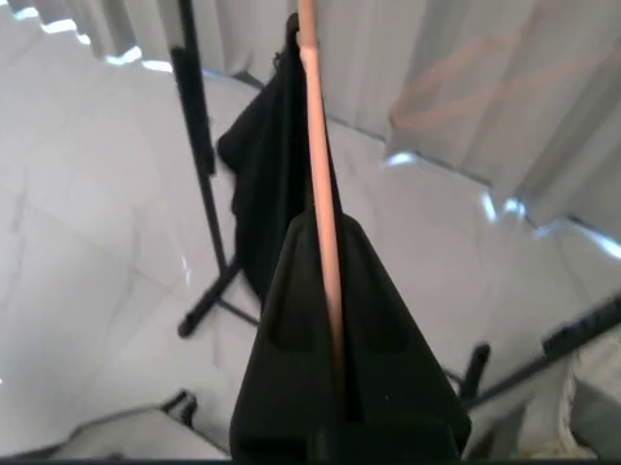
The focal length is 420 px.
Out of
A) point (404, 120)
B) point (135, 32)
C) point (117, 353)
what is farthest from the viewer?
point (135, 32)

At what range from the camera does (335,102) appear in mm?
1596

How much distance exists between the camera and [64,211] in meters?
1.318

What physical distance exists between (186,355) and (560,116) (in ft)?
3.927

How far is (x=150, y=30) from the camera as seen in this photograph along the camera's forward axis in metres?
1.643

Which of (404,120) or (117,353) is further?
(404,120)

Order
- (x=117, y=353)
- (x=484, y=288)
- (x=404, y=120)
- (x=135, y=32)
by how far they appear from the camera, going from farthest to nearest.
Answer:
1. (x=135, y=32)
2. (x=404, y=120)
3. (x=484, y=288)
4. (x=117, y=353)

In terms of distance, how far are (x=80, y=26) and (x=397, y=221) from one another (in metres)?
1.608

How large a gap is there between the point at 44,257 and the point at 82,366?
1.249 ft

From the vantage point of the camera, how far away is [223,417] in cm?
102.0

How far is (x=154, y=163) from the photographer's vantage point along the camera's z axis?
146.0 centimetres

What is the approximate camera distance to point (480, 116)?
136.1 cm

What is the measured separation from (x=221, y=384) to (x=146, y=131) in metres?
0.982

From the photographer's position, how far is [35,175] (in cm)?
139.0

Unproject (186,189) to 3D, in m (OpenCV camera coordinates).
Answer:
(-0.422, -0.147, 1.411)

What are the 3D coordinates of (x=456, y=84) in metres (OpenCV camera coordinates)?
(0.447, -0.457, 1.317)

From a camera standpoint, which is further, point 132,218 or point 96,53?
point 96,53

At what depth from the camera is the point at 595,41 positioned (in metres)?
1.040

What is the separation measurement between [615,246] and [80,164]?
1817 mm

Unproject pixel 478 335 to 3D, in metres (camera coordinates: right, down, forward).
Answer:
(0.470, 0.290, 1.205)

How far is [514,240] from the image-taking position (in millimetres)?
1393

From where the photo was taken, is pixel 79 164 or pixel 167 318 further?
pixel 79 164

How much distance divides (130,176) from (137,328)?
22.19 inches
